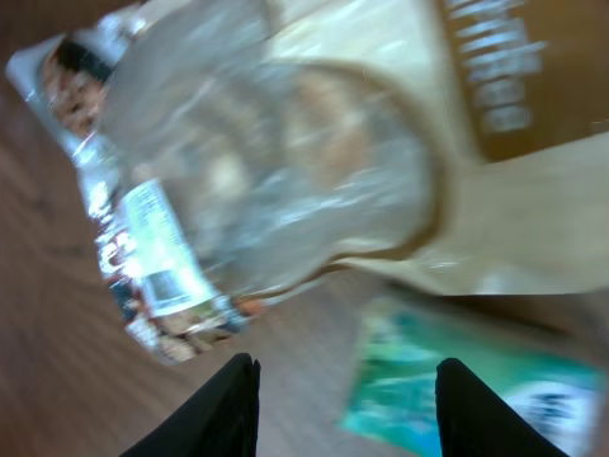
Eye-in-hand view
Prompt: Do you know how far the fingertips are from the white label sticker seen at (176, 287)? Answer in a sentence.
Response: The white label sticker seen at (176, 287) sits 0.094 meters from the gripper's fingertips.

Prompt: Forward distance along the approach axis, fingertips to the teal packet? Answer in a sentence.
Response: The teal packet lies ahead of the gripper tips, along the gripper axis, by 0.017 meters.

Prompt: In the wrist camera's image, what's the vertical gap between the teal packet and the gripper's pointing direction? Answer in a sentence.
Response: The up/down offset of the teal packet from the tool axis, in the gripper frame, is 0.020 meters down.

